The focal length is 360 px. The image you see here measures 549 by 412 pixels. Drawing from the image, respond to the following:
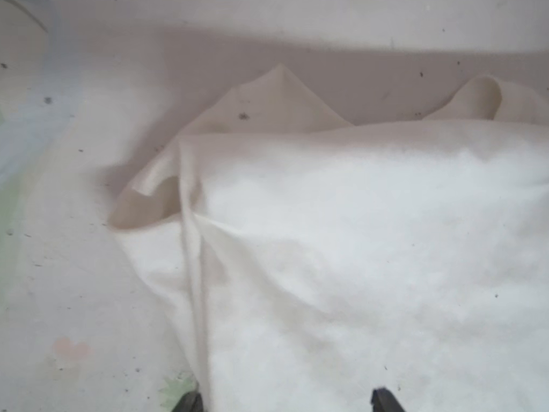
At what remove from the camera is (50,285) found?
0.18 metres

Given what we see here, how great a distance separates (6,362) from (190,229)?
113 mm

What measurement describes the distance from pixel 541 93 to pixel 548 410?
0.21 metres

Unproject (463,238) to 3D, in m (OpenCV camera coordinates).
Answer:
(0.107, 0.017, 0.198)

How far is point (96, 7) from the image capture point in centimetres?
16.2

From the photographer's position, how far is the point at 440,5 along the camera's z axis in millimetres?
203

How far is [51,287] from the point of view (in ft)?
0.58

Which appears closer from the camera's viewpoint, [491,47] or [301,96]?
[301,96]

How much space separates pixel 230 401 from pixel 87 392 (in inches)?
3.09

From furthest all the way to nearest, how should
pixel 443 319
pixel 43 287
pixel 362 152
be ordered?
pixel 443 319 → pixel 43 287 → pixel 362 152

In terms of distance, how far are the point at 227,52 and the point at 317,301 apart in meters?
0.12

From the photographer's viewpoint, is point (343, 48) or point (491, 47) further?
point (491, 47)

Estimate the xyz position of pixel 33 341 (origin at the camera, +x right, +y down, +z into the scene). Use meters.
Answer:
(-0.117, 0.062, 0.181)

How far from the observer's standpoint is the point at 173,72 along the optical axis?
0.571 ft

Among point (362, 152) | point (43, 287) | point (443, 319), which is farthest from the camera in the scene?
point (443, 319)

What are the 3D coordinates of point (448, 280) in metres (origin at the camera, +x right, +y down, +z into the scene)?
(0.100, 0.040, 0.203)

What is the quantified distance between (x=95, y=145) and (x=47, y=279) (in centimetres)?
6.4

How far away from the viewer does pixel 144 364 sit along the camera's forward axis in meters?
0.20

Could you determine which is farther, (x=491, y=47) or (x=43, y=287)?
(x=491, y=47)

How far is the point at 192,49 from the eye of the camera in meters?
0.17

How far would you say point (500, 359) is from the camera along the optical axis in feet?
0.73

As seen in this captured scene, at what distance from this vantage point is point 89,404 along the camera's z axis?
0.636ft

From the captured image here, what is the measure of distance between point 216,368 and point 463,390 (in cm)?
15.7
